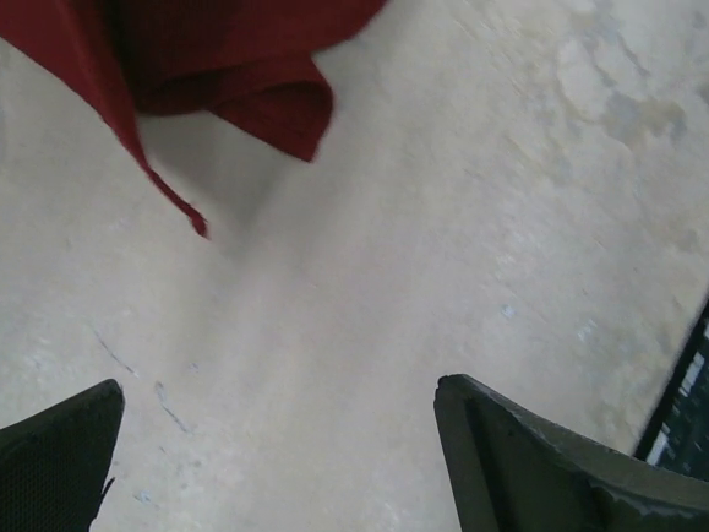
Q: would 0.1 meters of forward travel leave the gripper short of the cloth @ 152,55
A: Yes
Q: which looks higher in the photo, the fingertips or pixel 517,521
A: The fingertips
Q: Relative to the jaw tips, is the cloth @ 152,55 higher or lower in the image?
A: Higher
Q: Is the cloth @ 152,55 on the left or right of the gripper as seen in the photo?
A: Left
